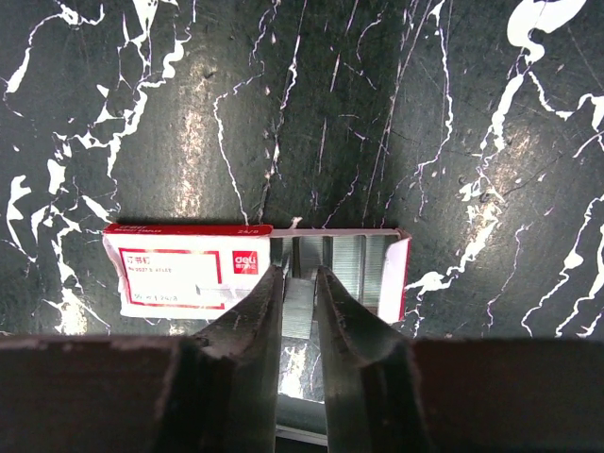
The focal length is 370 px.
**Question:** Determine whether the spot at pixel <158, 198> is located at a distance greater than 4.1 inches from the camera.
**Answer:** yes

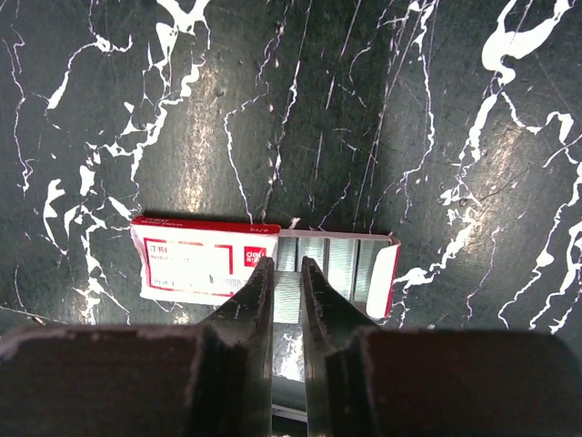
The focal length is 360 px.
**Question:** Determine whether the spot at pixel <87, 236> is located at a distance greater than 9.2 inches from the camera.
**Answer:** no

